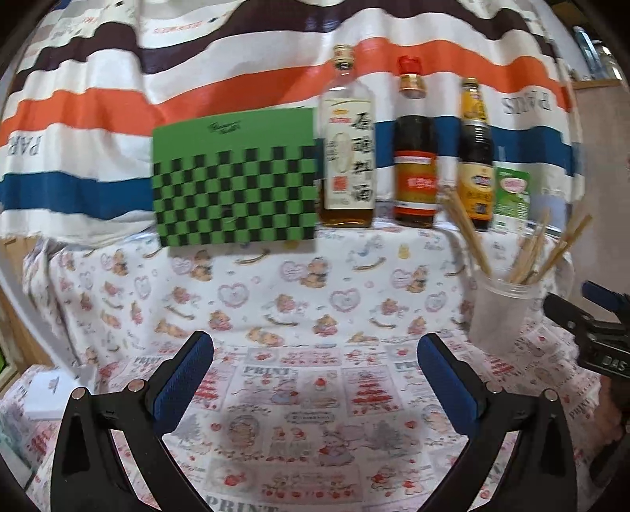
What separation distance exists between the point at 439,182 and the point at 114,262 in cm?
48.1

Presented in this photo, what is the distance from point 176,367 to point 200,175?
7.50 inches

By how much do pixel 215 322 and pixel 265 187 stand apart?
0.572ft

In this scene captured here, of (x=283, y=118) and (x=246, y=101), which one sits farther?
(x=246, y=101)

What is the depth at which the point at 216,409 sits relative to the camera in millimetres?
185

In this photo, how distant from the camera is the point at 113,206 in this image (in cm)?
25.3

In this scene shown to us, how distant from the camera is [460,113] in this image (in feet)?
0.890

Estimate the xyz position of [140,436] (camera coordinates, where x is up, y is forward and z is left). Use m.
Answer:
(-0.049, 0.039, 0.048)

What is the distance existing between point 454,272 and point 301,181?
23.2 cm

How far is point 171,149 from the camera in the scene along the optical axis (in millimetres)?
197

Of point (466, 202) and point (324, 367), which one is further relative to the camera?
point (466, 202)

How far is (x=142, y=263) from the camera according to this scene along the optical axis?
249 mm

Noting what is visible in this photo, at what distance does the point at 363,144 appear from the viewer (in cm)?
26.3

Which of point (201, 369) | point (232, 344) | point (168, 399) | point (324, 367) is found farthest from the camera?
point (232, 344)

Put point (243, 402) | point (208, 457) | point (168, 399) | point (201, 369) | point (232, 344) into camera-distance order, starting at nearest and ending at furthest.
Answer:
point (168, 399) < point (201, 369) < point (208, 457) < point (243, 402) < point (232, 344)

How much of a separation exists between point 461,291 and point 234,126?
13.72 inches

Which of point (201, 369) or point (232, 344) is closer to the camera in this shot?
point (201, 369)

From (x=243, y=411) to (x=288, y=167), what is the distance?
234 mm

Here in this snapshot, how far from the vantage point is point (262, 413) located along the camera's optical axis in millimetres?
187

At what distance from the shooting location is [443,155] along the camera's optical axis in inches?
12.05

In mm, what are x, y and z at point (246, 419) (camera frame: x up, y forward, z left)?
(-148, 177, 63)

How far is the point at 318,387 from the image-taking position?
22.5 cm

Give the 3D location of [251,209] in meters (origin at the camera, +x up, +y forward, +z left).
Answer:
(0.045, 0.225, 0.061)
